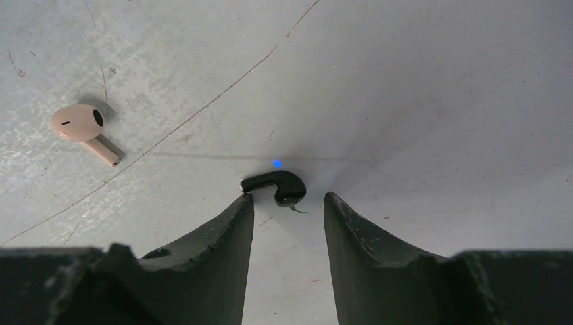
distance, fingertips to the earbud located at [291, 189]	0.6 cm
